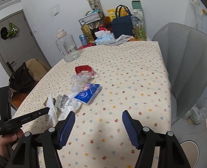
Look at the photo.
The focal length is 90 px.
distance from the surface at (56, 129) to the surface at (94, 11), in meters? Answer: Close to 1.033 meters.
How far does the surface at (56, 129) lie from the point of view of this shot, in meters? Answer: Depth: 0.070 meters.
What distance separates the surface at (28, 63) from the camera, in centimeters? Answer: It's roughly 59.7 centimeters from the lens.
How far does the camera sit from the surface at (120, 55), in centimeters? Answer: About 41.8 centimeters from the camera.
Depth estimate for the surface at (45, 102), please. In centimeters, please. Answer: About 26.7 centimeters.
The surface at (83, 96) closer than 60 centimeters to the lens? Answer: yes
